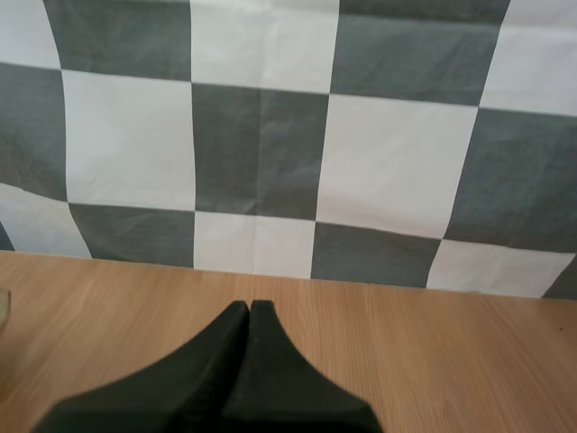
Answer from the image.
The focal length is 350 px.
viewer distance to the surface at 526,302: 18.0 in
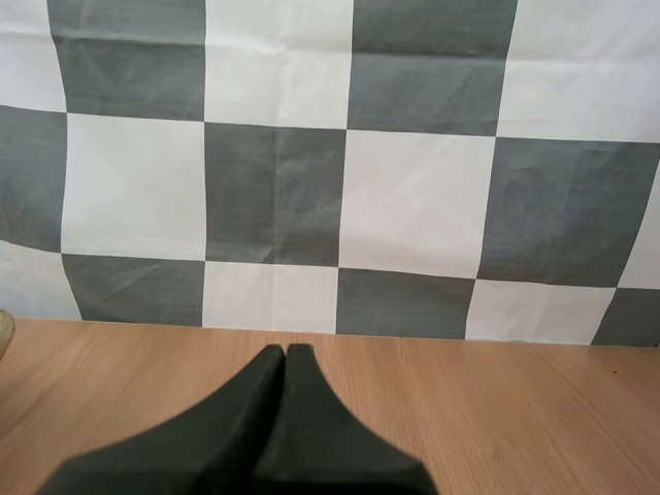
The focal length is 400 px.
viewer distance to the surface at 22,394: 13.6 in
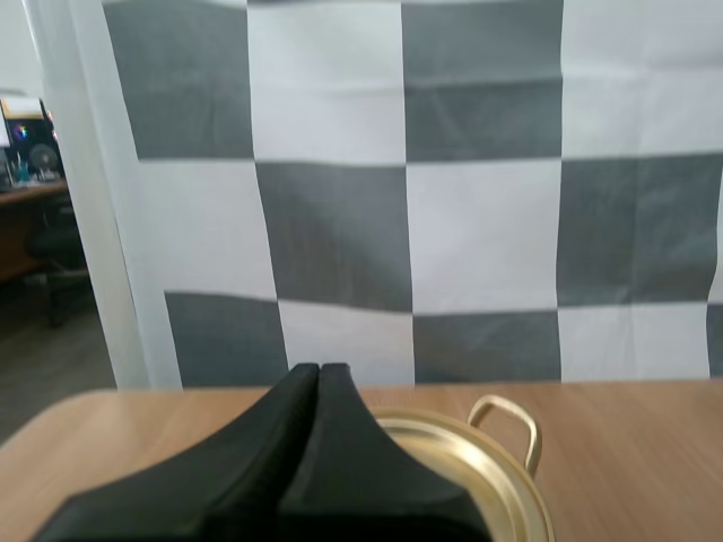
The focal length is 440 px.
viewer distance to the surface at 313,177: 18.0 in
